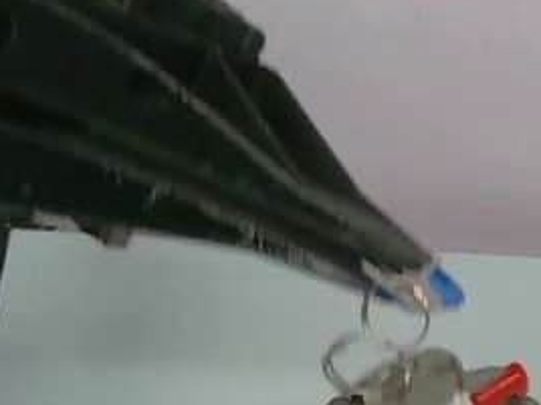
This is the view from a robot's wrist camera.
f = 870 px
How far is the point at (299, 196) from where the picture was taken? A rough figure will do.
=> 8 inches
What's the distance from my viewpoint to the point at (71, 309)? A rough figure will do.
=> 27 inches
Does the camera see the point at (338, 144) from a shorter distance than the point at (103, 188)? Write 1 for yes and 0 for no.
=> 0
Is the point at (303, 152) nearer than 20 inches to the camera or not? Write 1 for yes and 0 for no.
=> 1
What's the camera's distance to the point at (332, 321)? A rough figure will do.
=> 27 inches
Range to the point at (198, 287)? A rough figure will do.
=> 28 inches
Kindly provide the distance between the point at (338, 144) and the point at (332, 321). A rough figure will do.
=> 8 inches
